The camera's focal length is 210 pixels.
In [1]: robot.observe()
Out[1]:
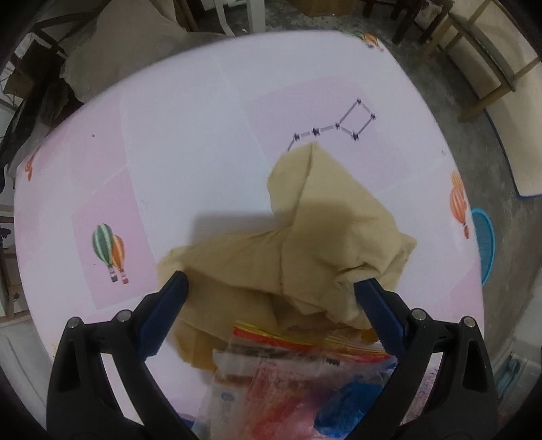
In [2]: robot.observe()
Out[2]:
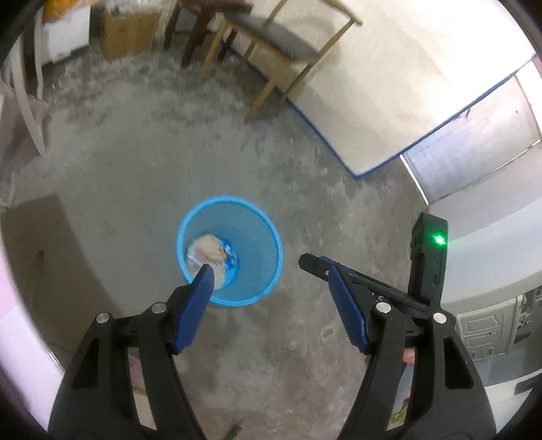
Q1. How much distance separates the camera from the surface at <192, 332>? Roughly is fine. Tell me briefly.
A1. It's roughly 8 cm from the lens.

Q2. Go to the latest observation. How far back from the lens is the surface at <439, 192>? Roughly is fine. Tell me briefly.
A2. I'd say 187 cm.

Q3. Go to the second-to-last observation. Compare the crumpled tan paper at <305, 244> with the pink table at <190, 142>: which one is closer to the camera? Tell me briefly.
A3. The crumpled tan paper is closest.

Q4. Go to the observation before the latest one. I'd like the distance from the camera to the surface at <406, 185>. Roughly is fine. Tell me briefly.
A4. That's 13 cm.

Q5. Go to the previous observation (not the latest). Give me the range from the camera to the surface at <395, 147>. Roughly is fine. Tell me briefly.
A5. Somewhere near 13 cm.

